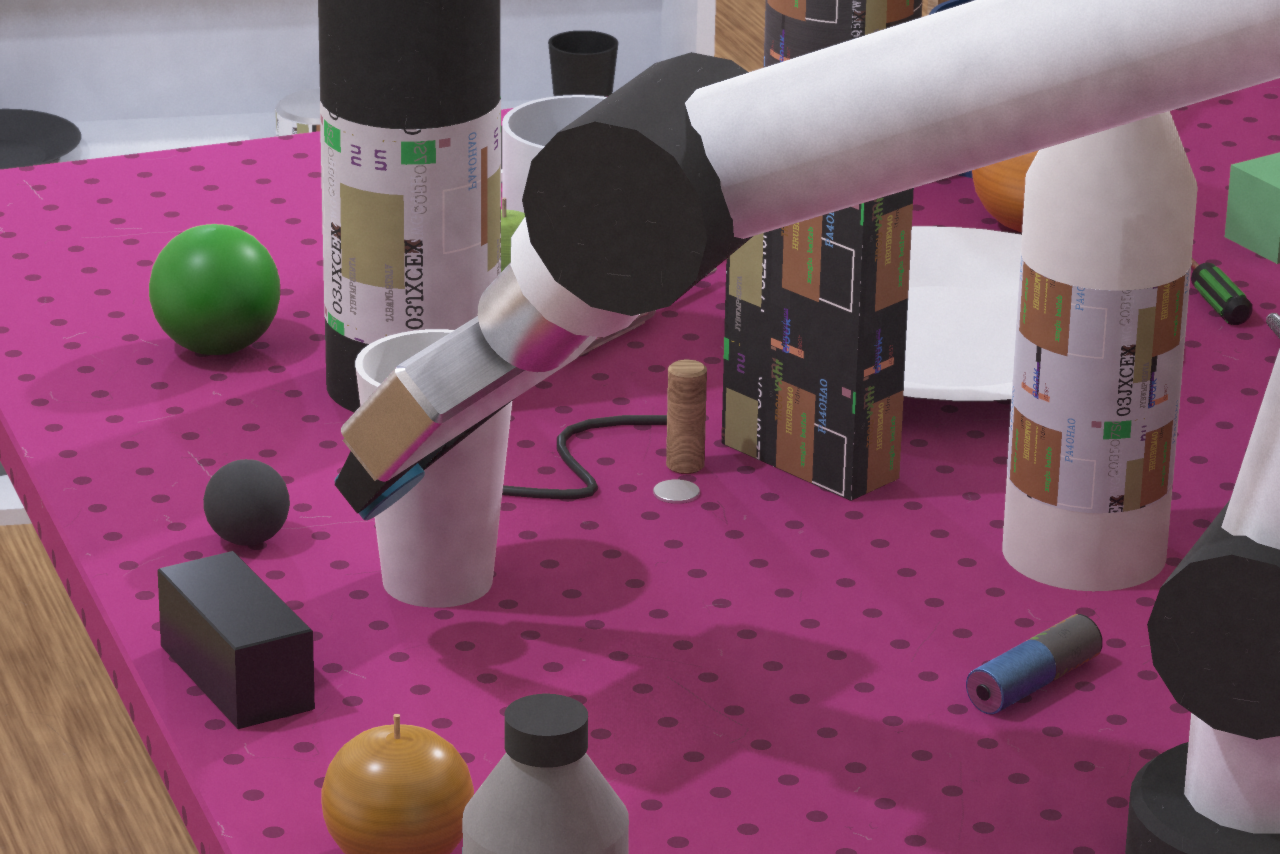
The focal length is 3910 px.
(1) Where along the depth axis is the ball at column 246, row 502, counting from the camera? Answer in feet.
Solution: 5.9 feet
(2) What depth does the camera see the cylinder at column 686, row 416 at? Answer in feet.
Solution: 6.1 feet
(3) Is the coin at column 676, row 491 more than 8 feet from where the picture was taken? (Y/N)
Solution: N
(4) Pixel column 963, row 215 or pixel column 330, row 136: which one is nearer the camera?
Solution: pixel column 330, row 136
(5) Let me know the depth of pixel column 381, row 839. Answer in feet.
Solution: 5.0 feet
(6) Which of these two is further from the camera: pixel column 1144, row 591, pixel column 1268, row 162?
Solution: pixel column 1268, row 162
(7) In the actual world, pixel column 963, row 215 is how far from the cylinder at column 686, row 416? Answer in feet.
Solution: 1.2 feet
